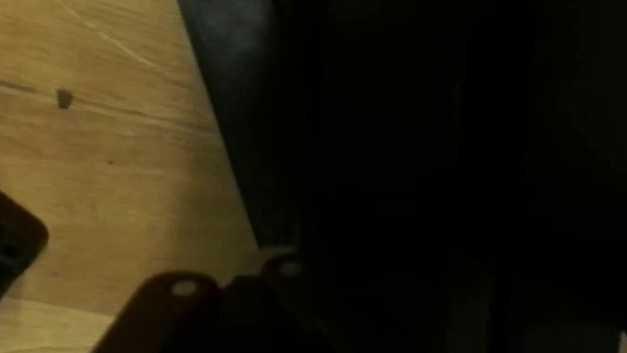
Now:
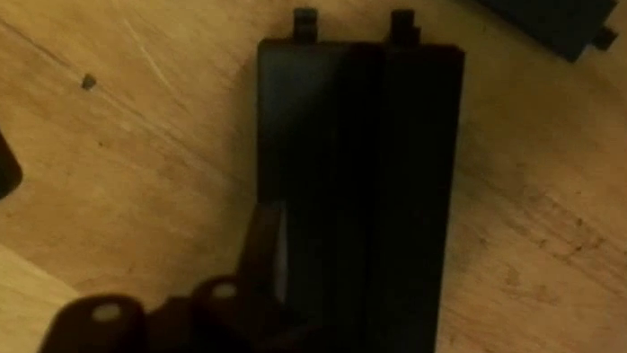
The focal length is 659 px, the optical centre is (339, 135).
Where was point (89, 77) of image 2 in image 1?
[62, 93]
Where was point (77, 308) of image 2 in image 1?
on the gripper
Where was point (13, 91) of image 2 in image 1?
out of view
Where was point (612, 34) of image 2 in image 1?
out of view
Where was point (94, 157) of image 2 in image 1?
[112, 180]
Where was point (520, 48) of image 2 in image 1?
out of view
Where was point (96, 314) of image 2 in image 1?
on the gripper
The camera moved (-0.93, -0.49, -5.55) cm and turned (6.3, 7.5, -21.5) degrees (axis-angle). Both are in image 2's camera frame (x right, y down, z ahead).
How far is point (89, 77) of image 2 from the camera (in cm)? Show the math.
In image 1: (62, 93)
Lens distortion: small
Corrected for the turn = (62, 93) rotated by (-6.3, -7.5, 21.5) degrees = (-17, 43)
Disparity in x = -17 - 89 = -106 px
Pixels from centre = -17 - 339 = -356 px
Depth = (focal length × move right - pixels from centre × move ahead) / disparity = (659 × (-0.93) - (-356) × (-5.55)) / (-106) = (-612.87 - 1975.8) / (-106) = -2588.67 / (-106) = 24.4 cm
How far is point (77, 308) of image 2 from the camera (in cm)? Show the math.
In image 1: it moves with the camera, so can't triangulate
Depth ≈ 10.7 cm
